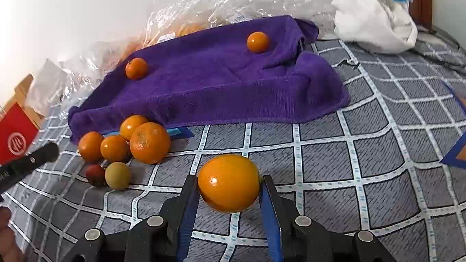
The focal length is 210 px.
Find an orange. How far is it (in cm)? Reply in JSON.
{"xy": [229, 178], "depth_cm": 10.0}
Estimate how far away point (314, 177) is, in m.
0.14
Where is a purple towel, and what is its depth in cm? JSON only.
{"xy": [204, 77], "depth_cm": 28.2}
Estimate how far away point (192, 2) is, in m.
0.42
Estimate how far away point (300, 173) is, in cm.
14.3
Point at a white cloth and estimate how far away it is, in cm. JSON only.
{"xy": [368, 18], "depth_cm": 19.7}
